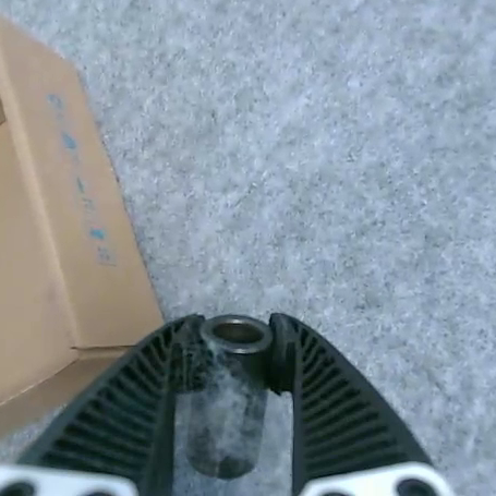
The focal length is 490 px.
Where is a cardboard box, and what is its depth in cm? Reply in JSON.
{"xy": [26, 286], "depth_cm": 23.3}
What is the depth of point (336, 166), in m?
0.188
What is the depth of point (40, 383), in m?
0.161
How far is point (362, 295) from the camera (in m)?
0.176
